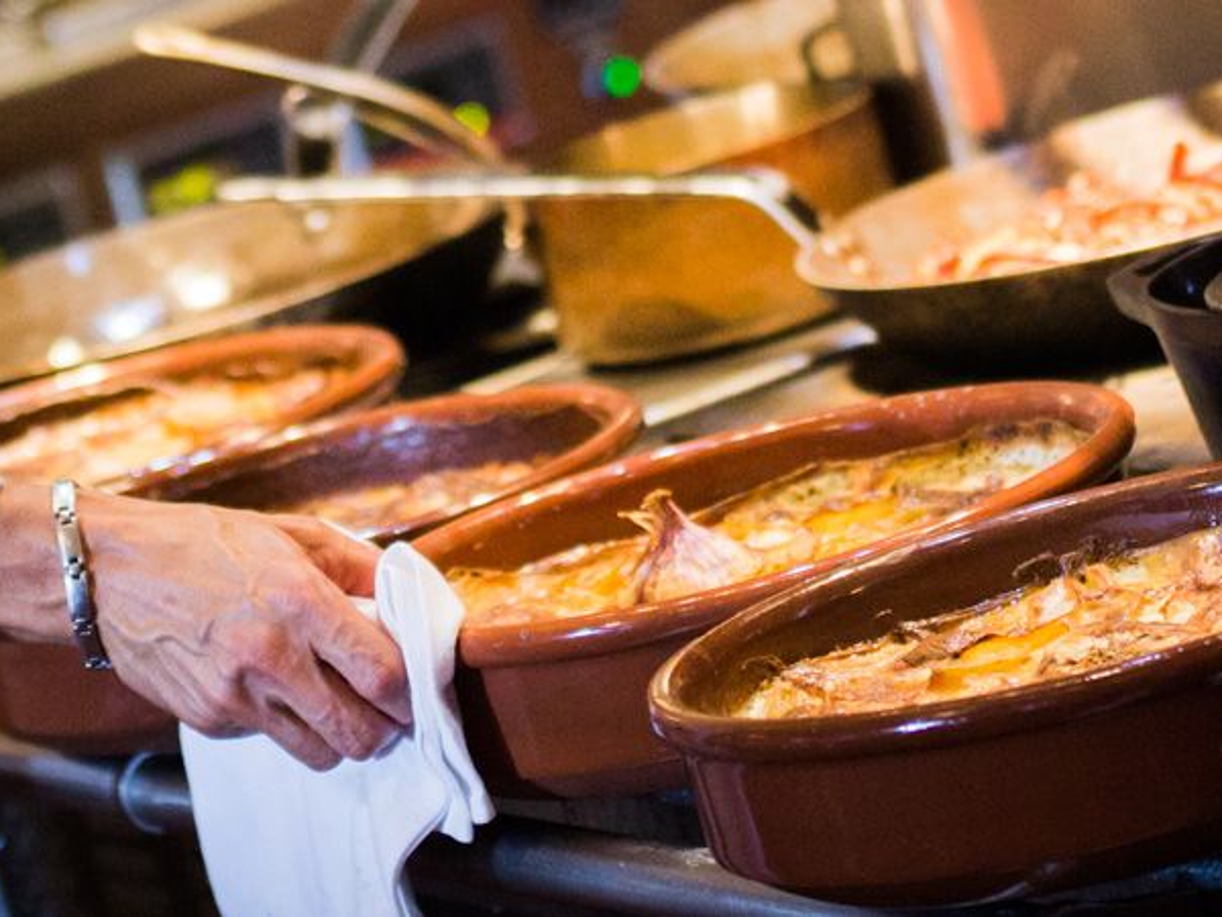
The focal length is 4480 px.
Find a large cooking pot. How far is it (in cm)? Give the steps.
Position in the image: (695, 237)
Endpoints: (561, 314), (866, 111)
Apparent size = √((866 − 561)² + (314 − 111)²) = 366 px
Actual size ≈ 19.5 cm
Distance from the camera = focal length × actual size / apparent size = 4480 × 19.5 / 366 = 238.7 cm
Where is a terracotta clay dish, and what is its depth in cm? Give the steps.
Position in the image: (622, 640)
Endpoints: (461, 693), (1086, 384)
Apparent size = √((1086 − 461)² + (693 − 384)²) = 697 px
Actual size ≈ 26.0 cm
Distance from the camera = focal length × actual size / apparent size = 4480 × 26.0 / 697 = 167.1 cm
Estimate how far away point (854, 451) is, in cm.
185.3
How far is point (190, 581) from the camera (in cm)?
174.9
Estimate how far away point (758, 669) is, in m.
1.558
